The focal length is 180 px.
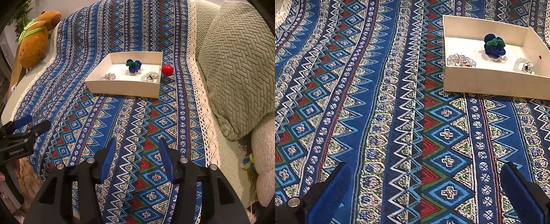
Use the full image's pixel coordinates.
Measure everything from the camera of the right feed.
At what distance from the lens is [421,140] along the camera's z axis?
8.80 inches

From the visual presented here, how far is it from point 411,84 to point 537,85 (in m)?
0.20

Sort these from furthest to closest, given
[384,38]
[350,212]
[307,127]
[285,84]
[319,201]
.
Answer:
[384,38] → [285,84] → [307,127] → [350,212] → [319,201]

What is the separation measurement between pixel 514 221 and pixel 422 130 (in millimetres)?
159

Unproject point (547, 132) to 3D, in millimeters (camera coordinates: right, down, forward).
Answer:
(198, 31, 218)

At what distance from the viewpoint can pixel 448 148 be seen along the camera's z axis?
21.5 centimetres

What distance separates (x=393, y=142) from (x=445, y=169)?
0.07 m

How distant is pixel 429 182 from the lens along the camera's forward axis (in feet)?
0.62

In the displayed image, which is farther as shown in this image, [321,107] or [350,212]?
[321,107]

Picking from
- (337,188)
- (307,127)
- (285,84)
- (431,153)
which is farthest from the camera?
(285,84)

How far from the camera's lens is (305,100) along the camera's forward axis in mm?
274

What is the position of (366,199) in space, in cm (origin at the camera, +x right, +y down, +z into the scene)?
(-5.0, 9.4, 17.9)

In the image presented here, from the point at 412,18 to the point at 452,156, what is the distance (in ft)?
1.10

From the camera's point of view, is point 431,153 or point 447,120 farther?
point 447,120

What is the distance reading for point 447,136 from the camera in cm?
22.6

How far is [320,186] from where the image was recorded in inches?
3.11

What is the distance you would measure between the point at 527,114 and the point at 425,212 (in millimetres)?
203

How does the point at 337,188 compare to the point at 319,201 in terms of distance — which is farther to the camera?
the point at 337,188

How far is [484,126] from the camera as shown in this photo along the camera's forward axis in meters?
0.23

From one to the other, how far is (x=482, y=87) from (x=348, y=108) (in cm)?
19.9

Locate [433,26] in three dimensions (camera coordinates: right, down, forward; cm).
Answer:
(4.6, -19.8, 39.5)

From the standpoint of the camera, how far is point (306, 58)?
1.056 ft

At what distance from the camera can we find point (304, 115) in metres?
0.25
